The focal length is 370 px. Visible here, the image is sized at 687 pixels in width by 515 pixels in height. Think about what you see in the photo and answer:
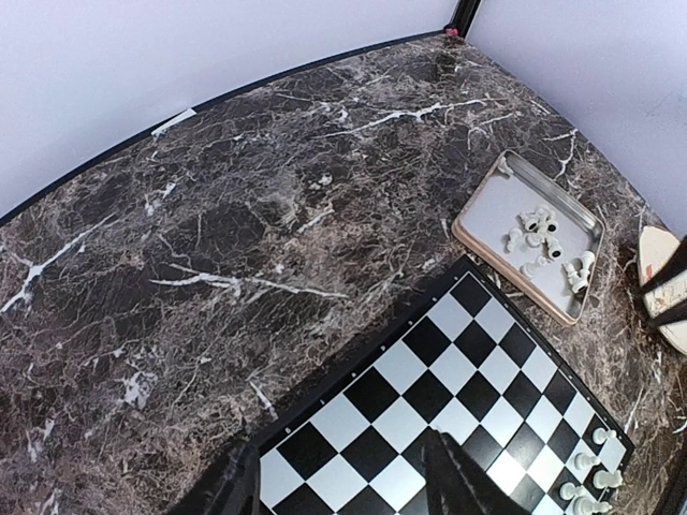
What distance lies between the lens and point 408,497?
8.85 inches

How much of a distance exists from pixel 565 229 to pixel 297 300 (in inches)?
13.06

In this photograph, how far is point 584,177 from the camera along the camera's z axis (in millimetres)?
446

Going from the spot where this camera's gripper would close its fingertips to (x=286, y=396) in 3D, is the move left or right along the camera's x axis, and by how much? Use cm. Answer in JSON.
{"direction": "left", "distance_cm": 3.9}

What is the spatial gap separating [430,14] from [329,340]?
0.62 meters

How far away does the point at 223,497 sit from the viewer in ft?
0.21

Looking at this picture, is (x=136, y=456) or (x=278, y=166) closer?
(x=136, y=456)

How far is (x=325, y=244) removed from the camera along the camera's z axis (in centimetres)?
33.2

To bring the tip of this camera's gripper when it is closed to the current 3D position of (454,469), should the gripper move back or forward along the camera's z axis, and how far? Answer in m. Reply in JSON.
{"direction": "back", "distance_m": 0.022}

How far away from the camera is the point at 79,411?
0.23 metres

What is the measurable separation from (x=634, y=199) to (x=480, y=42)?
43.4cm

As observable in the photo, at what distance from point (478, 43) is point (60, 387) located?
86.3 cm

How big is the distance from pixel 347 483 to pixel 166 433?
5.44 inches

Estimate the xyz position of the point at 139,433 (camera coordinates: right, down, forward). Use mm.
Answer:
(-149, 134, 233)

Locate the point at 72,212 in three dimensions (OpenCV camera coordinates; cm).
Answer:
(-26.7, -4.7, 30.9)

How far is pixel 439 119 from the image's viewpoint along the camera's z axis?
44.3cm

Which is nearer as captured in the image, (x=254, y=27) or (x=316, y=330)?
(x=316, y=330)

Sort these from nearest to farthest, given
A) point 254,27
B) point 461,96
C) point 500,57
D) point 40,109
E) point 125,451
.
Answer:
1. point 125,451
2. point 40,109
3. point 254,27
4. point 461,96
5. point 500,57

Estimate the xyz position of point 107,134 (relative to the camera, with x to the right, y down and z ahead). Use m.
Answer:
(-0.263, -0.145, 0.357)

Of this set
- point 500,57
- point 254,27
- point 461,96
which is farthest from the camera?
point 500,57

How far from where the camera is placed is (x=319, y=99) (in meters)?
0.43

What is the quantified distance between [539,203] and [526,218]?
50mm

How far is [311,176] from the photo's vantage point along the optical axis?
36.6 centimetres

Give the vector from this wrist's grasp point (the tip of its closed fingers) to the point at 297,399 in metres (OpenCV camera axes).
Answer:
(-0.030, 0.053, 0.173)

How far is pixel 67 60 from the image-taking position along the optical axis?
10.08 inches

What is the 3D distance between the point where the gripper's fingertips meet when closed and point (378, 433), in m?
0.17
